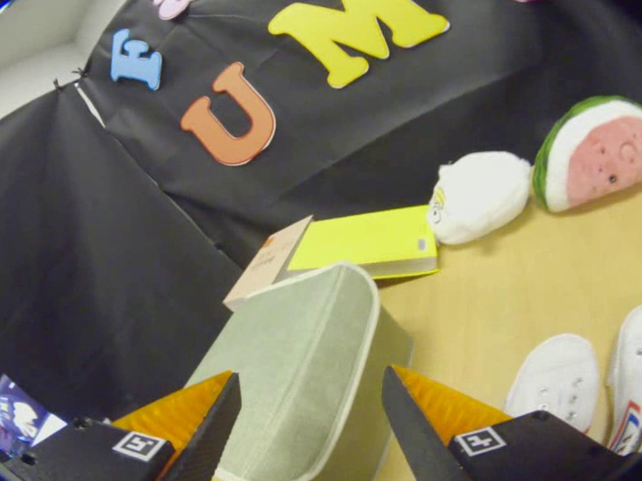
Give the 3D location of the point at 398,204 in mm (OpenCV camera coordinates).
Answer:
(204, -108, 738)

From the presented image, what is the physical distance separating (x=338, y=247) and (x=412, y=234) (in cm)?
13.3

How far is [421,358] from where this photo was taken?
0.311m

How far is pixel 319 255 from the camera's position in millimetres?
526

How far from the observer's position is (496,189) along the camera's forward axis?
0.348m

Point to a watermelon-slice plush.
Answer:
(607,151)

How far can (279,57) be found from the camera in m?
0.552

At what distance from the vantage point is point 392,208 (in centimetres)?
74.8

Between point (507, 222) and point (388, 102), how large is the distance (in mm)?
396

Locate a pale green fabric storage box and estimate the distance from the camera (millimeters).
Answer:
[304, 364], 206 millimeters

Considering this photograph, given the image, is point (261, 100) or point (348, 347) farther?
point (261, 100)

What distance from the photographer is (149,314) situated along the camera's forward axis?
0.835 metres

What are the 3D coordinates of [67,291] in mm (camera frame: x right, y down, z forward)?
(-859, 185, 681)

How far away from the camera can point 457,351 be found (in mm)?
284

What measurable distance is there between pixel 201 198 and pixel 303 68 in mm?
587

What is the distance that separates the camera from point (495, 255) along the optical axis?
0.363 metres

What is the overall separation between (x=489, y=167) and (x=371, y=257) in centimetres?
24.8

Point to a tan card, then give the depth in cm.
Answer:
[267,262], 59.9 cm

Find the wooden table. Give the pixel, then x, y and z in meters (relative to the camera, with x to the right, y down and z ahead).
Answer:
(538, 282), at (0.263, 0.054, 0.273)

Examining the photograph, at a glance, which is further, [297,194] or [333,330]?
[297,194]

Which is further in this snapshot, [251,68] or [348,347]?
[251,68]

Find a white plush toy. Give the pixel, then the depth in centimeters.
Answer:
(480,194), 36.1 centimeters
